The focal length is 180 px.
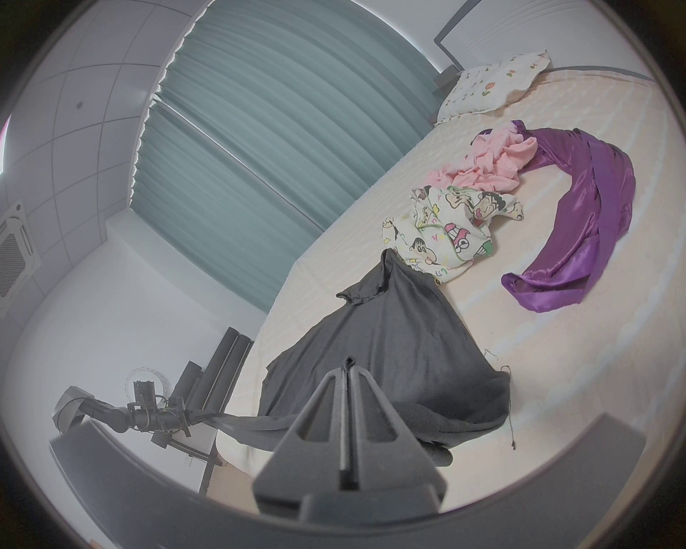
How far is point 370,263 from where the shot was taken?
1.665 feet

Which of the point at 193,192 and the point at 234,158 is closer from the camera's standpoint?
the point at 234,158

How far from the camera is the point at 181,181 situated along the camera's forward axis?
1496 mm

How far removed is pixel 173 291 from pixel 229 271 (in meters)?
0.807

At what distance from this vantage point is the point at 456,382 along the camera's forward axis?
0.162m

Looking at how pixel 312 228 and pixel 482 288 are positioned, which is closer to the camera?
pixel 482 288

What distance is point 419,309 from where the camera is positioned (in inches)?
10.69

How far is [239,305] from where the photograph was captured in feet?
8.148

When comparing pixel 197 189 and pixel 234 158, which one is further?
pixel 197 189

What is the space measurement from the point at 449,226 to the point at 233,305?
281.2 cm

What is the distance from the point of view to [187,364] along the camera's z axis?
157.7 cm

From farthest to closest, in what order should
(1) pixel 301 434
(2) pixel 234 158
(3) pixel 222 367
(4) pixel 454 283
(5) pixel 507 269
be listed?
(3) pixel 222 367
(2) pixel 234 158
(4) pixel 454 283
(5) pixel 507 269
(1) pixel 301 434

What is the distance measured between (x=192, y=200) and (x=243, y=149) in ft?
2.951

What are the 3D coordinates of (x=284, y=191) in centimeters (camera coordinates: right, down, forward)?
(-54.2, -77.0, 159.5)

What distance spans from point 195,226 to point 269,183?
1162mm

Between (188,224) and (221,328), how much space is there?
4.542ft

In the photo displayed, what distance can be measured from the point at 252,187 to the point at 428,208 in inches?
71.34

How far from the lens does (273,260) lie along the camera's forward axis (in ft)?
6.991

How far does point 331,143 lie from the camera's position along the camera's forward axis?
4.323 ft

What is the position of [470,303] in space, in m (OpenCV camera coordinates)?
(0.170, 0.039, 0.217)

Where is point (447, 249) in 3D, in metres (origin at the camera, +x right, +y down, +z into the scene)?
(0.150, -0.036, 0.244)

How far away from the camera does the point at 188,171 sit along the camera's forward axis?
143.8 centimetres

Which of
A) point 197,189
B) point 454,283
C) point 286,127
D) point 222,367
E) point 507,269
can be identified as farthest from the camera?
point 222,367
